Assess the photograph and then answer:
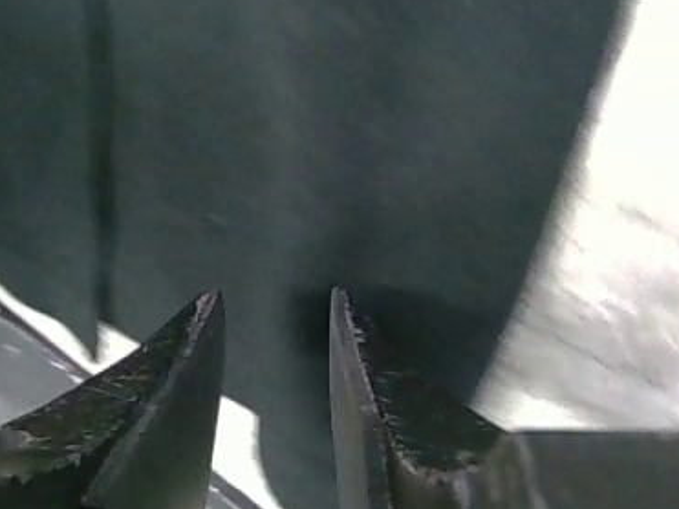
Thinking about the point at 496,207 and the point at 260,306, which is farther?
the point at 260,306

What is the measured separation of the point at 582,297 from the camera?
14.4cm

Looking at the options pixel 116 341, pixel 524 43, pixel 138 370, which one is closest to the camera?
pixel 138 370

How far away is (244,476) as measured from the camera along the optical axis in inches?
9.12

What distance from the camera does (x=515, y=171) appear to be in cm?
14.1

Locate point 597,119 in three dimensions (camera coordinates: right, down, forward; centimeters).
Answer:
(4.5, -2.4, 12.9)

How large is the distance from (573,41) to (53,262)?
186 mm

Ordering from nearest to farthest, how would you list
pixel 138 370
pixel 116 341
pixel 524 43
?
pixel 138 370, pixel 524 43, pixel 116 341

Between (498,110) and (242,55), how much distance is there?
0.204 ft

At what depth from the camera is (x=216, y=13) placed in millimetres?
164

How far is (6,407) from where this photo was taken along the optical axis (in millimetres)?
301

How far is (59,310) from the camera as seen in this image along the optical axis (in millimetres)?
254

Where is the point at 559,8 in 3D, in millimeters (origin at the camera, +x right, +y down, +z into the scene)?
(38, -43, 124)

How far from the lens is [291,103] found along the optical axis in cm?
16.2

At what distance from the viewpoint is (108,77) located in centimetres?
19.1

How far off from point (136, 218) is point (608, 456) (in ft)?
0.623

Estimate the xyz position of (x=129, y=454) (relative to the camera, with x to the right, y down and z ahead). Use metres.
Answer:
(-0.021, 0.020, 0.070)

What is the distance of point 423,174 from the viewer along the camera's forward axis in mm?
152

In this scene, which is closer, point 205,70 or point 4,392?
point 205,70

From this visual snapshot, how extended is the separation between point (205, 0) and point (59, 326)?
0.146 m

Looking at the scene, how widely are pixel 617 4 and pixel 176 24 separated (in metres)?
0.102
